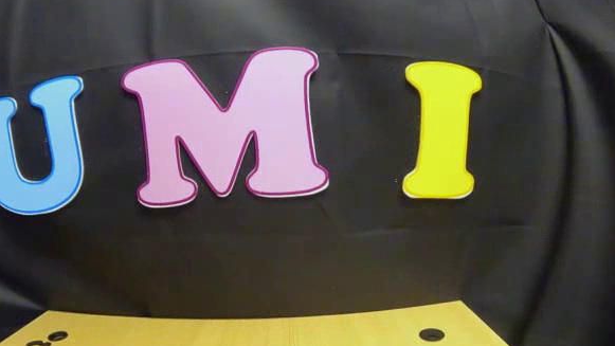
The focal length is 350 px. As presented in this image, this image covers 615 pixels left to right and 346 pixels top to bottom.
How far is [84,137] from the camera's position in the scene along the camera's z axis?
0.540m

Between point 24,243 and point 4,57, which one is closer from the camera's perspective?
point 4,57

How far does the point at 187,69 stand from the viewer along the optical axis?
22.02 inches

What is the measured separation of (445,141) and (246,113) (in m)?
0.388

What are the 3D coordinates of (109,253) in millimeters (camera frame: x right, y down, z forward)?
(-403, 180, 594)

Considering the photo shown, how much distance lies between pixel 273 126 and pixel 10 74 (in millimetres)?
569

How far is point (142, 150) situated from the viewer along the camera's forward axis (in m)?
0.566

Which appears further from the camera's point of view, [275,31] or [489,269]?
[489,269]

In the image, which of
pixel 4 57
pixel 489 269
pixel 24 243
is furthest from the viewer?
pixel 489 269

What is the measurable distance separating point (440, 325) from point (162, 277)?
0.609 m

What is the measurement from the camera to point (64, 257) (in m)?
0.577

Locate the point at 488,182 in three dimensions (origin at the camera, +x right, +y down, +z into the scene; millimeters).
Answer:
(400, 4, 670)

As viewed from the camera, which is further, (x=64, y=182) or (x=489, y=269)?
(x=489, y=269)

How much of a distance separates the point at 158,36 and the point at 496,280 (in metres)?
0.943

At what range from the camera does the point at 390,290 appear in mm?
695

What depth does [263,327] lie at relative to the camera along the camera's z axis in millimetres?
651

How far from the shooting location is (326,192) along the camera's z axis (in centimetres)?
63.6

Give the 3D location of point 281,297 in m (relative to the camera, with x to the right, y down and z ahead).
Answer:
(-0.048, 0.295, 0.671)

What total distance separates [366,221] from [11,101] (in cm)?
77.9

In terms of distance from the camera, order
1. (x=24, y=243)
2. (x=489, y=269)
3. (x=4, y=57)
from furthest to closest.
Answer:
(x=489, y=269) > (x=24, y=243) > (x=4, y=57)

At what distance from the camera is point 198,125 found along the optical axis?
574 millimetres

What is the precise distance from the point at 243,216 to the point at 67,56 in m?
0.509

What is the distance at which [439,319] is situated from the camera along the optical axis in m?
0.650
